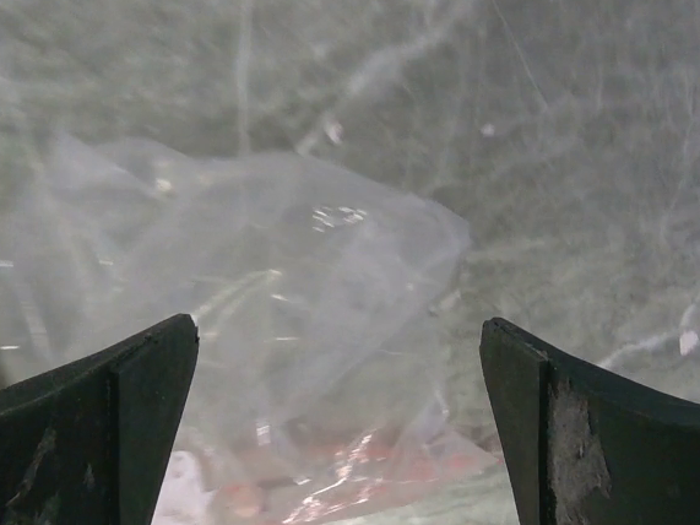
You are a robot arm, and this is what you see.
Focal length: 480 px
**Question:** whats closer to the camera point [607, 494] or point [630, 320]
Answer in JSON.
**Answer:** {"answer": "point [607, 494]"}

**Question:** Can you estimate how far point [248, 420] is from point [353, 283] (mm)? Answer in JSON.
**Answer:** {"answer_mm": 97}

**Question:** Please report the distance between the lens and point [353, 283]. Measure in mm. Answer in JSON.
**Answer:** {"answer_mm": 249}

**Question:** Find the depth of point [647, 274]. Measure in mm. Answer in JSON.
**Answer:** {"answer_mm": 217}

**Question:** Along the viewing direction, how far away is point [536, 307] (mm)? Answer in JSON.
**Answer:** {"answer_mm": 229}

